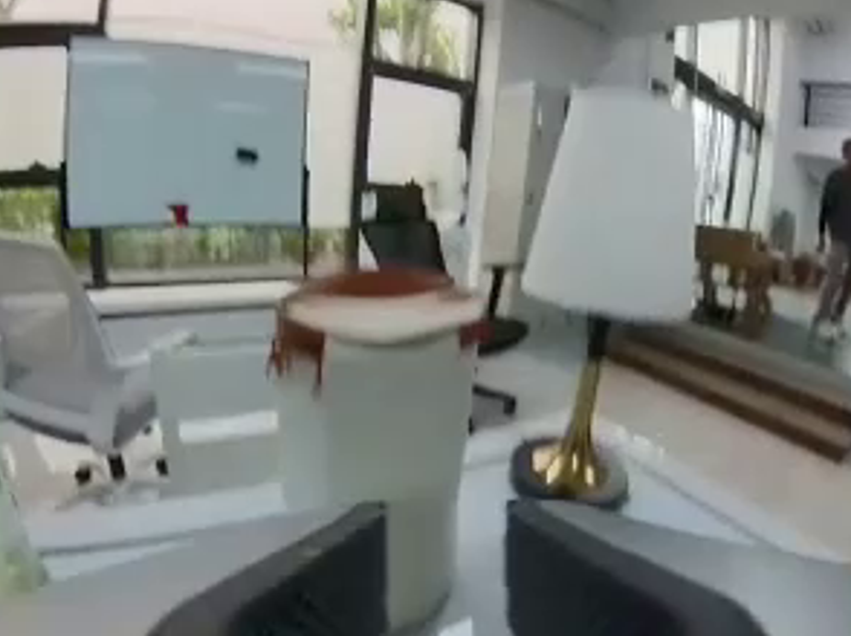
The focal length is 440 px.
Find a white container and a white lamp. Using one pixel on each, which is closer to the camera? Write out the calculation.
White container: pixel (377, 351), depth ≈ 21.5 cm
White lamp: pixel (615, 232), depth ≈ 33.0 cm
Compare the depths: 21.5 < 33.0
Closer to the camera: white container
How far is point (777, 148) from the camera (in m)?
6.232
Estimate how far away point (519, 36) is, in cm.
312.9
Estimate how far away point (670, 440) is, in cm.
203.8
